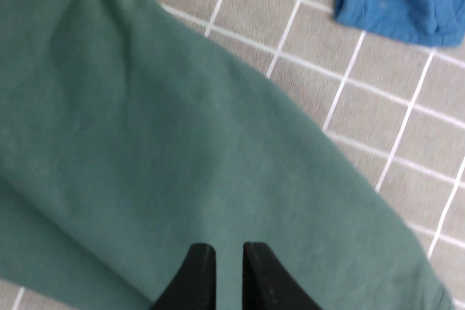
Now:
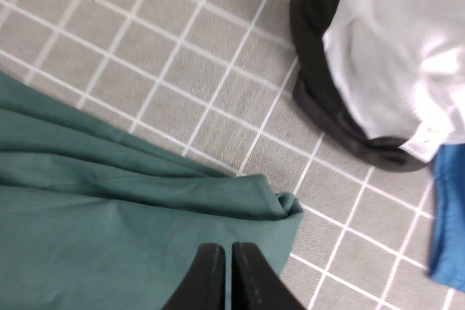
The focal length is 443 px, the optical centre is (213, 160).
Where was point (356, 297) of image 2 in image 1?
[249, 51]
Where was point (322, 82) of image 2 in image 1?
out of view
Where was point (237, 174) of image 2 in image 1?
out of view
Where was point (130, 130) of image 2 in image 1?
out of view
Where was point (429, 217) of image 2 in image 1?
out of view
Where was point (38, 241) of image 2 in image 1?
out of view
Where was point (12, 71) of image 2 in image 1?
out of view
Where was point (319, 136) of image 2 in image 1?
out of view
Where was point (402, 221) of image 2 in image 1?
out of view
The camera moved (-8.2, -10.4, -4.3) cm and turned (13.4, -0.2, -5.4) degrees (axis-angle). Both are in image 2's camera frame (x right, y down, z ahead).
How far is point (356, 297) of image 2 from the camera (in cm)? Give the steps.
Same point in image 1: (249, 51)
Lens distortion: small
With the camera's turn undone = (249, 51) rotated by (-13.4, 0.2, 5.4) degrees = (255, 160)
Disparity in y = 160 - 297 = -137 px
Pixels from centre = 160 - 160 = 0 px
Depth = (focal length * move down - pixels from centre * move ahead) / disparity = (443 * (-10.4) - 0 * (-4.3)) / (-137) = (-4607.2 - 0) / (-137) = -4607.2 / (-137) = 33.6 cm
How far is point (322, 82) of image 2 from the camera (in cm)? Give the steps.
Same point in image 1: out of view, so can't triangulate
Depth ~ 35.2 cm
